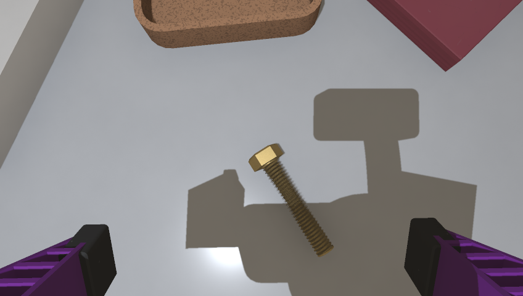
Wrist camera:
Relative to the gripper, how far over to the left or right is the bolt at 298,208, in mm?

Right: 33 mm

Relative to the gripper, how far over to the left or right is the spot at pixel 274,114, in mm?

Right: 15 mm

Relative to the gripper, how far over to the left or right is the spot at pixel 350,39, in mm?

Right: 87 mm

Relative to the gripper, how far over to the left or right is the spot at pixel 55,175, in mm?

Left: 179 mm

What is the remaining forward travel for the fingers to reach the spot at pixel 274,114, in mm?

215 mm

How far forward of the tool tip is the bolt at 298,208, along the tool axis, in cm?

15.8 cm

